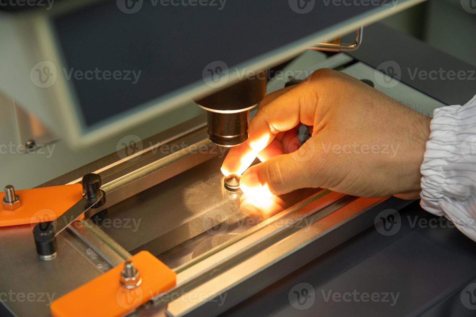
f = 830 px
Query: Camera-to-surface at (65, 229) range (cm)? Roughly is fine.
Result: 68
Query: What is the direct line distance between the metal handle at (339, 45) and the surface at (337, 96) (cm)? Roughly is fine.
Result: 5
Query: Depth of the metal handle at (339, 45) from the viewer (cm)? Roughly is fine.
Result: 74
